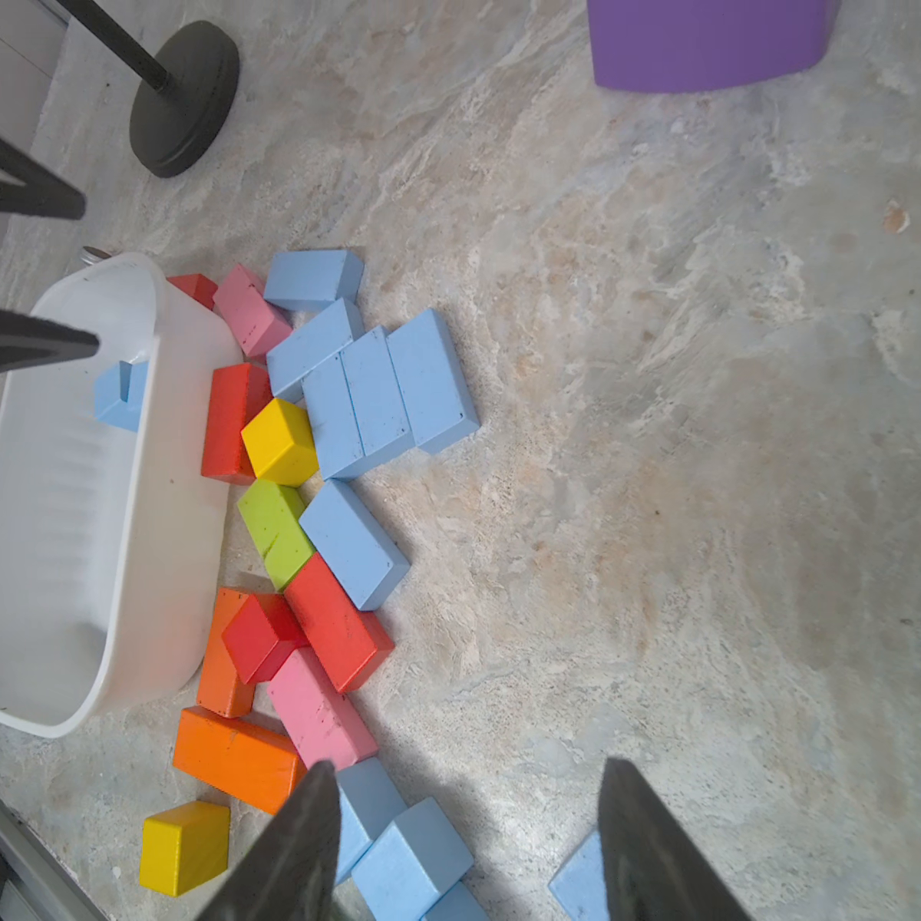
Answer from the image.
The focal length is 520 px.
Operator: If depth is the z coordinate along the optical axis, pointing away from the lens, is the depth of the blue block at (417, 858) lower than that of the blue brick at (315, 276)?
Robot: yes
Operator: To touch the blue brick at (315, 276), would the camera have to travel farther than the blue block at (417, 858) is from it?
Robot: yes
